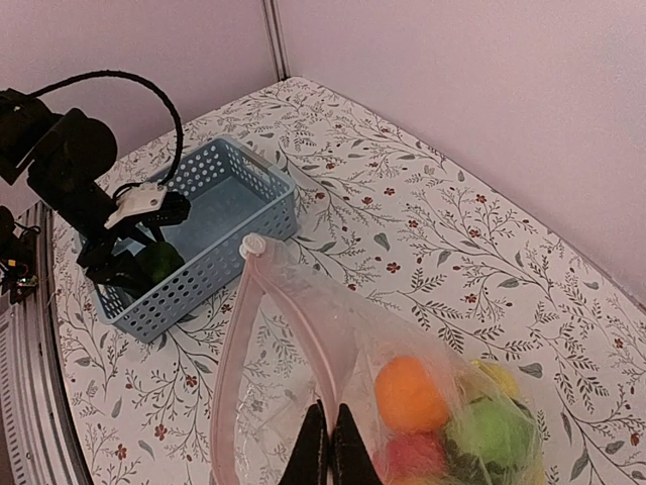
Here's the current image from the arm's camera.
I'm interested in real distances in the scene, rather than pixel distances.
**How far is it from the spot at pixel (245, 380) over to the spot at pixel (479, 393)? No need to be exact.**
243 mm

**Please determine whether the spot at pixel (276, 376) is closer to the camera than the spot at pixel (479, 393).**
no

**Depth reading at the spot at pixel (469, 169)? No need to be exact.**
548 mm

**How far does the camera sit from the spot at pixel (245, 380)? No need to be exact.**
354 mm

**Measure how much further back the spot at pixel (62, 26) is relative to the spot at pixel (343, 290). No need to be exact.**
64 mm

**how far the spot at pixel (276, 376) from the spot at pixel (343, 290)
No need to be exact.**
128 mm

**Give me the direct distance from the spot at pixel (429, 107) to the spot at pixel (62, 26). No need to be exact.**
762 mm

